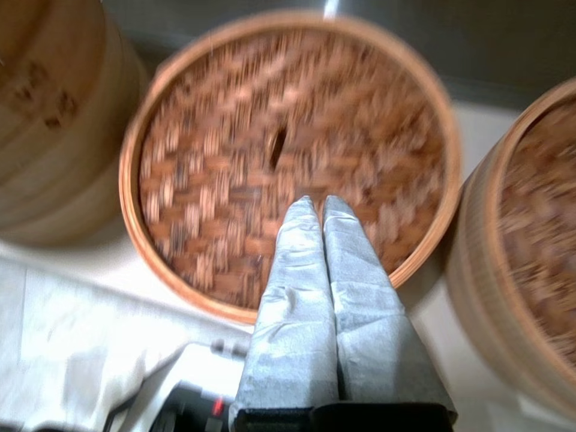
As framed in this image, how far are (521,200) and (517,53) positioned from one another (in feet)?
0.829

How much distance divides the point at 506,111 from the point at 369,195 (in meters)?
0.235

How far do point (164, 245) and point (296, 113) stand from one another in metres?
0.154

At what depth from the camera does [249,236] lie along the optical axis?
0.298 metres

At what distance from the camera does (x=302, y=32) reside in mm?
347

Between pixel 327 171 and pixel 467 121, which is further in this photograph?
pixel 467 121

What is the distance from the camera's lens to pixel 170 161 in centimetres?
33.2

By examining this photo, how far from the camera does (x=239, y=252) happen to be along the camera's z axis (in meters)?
0.297

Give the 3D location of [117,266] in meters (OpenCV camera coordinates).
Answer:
(-0.189, 0.056, 0.425)

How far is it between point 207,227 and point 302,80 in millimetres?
148

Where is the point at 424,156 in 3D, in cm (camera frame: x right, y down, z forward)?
(10.6, -4.6, 30.0)

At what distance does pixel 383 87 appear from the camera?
31.8 cm

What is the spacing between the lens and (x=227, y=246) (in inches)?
11.83

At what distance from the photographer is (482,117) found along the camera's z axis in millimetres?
418

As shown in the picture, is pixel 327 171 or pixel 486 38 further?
pixel 486 38

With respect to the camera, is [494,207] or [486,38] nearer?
[494,207]

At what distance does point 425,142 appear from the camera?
0.992 feet

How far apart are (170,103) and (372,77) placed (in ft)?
0.593

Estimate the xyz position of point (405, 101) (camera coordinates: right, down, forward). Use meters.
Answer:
(0.095, -0.093, 0.313)

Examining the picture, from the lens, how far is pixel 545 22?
0.442 m

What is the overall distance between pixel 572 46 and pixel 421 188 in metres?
0.304
